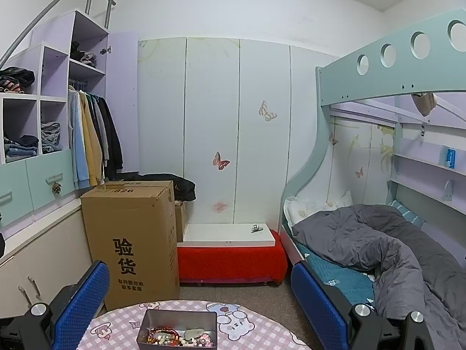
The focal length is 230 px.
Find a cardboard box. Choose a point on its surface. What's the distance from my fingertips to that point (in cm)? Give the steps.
Where the fingertips would meet: at (201, 261), depth ≈ 12.9 cm
Cardboard box: at (180, 205), depth ≈ 145.9 cm
Ahead = object depth - fingertip depth = 145.9 - 12.9 = 133.0 cm
Right of the fingertips ≈ -12.0 cm
Down from the fingertips ≈ 0.9 cm
Straight-line distance = √(ahead² + right² + down²) = √(133.0² + (-12.0)² + 0.9²) = 133.5 cm
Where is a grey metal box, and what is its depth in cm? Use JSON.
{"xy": [156, 318], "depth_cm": 42.4}
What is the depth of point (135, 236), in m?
1.082
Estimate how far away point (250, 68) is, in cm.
144.7
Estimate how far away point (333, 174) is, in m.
1.618
